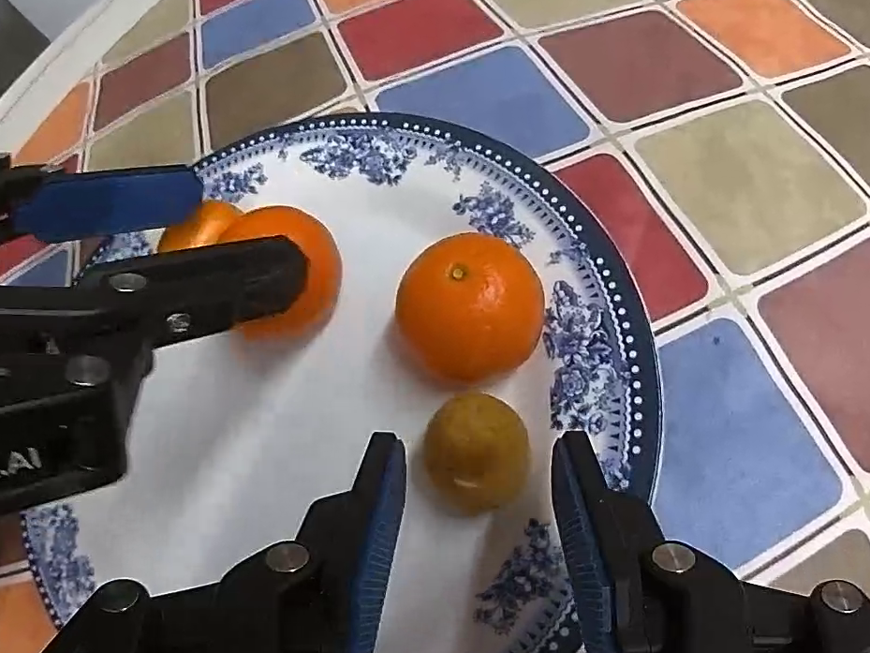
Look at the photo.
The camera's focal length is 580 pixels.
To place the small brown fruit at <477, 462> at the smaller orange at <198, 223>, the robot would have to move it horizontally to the left in the image.
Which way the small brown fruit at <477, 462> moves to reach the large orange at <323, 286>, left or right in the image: left.
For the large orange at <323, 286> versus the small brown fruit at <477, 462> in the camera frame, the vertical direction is up.
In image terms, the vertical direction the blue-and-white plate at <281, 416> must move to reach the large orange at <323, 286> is up.
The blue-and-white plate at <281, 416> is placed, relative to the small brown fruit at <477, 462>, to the left in this shot.
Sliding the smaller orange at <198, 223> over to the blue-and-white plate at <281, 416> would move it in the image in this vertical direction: down.
